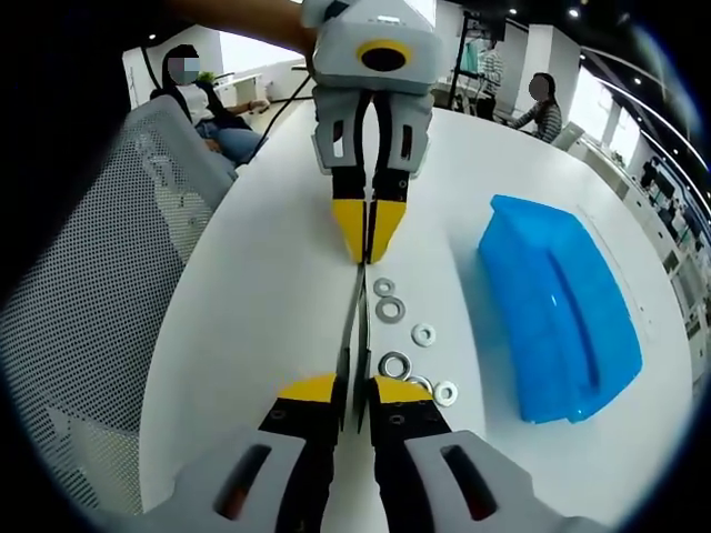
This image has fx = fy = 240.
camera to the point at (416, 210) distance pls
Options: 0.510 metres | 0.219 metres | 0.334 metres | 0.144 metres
0.219 metres
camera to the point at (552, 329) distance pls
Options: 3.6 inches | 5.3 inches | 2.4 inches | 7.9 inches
3.6 inches
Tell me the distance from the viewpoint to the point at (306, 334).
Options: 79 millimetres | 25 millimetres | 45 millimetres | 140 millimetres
140 millimetres
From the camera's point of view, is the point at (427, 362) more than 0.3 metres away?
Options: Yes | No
No
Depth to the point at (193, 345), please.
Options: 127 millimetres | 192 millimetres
127 millimetres
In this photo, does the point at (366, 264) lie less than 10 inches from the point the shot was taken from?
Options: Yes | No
Yes
